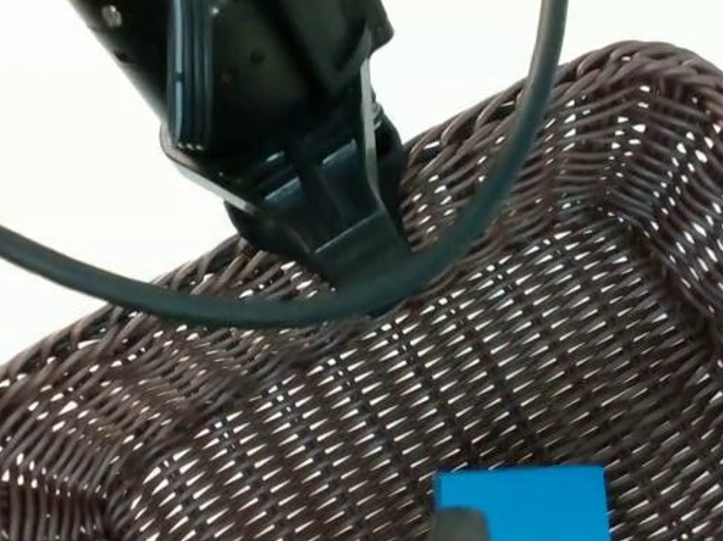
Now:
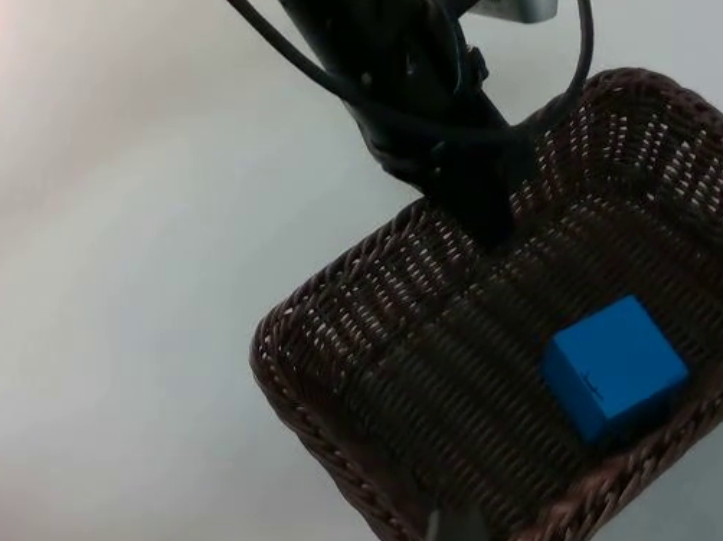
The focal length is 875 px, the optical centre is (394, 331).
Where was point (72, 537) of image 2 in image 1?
out of view
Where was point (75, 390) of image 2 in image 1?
out of view
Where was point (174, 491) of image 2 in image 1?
out of view
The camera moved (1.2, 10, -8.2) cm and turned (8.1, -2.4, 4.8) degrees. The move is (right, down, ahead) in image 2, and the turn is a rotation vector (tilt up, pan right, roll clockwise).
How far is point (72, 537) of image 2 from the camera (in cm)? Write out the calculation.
Match in image 1: out of view, so can't triangulate
Estimated depth ≈ 49.8 cm
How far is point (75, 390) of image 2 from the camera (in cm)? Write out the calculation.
Match in image 1: out of view, so can't triangulate
Estimated depth ≈ 54.7 cm
